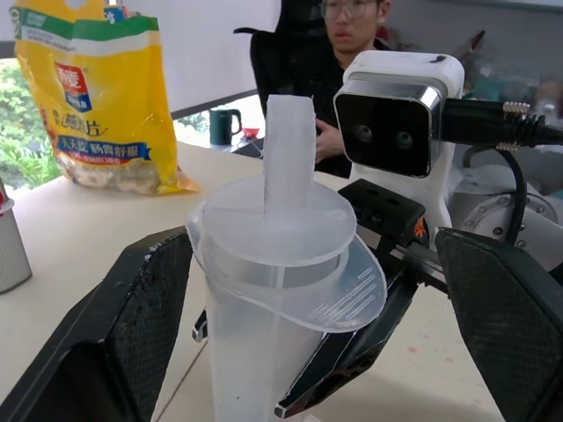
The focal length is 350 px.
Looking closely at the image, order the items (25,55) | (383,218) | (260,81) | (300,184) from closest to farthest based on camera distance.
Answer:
(300,184) → (383,218) → (25,55) → (260,81)

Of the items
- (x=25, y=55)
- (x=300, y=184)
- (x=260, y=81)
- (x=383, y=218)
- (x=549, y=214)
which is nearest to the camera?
(x=300, y=184)

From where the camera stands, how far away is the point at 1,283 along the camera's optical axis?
0.347 metres

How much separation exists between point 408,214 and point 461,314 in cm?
6.1

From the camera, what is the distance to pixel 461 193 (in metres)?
0.203

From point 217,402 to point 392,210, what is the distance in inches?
4.02

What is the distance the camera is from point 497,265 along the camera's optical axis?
73 mm

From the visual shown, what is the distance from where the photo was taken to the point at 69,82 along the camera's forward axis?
0.442 meters

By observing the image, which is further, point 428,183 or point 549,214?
point 549,214

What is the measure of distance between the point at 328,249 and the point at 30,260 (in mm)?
438

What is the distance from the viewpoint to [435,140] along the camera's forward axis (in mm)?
136

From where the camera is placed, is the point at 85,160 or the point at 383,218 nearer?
the point at 383,218

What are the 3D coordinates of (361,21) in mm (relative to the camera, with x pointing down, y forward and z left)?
(-483, 859, -200)

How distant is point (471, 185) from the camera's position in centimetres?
20.6

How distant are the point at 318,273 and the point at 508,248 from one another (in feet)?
0.143

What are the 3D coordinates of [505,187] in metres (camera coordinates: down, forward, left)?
(-0.015, 0.201, -0.131)

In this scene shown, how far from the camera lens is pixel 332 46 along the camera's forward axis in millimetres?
955

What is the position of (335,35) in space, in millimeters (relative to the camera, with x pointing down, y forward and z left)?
(-463, 890, -139)

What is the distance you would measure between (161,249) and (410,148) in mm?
106

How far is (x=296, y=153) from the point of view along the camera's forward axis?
0.085m

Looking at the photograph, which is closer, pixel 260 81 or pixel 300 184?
pixel 300 184

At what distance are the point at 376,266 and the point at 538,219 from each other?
6.16 inches

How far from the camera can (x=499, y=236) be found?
0.669ft
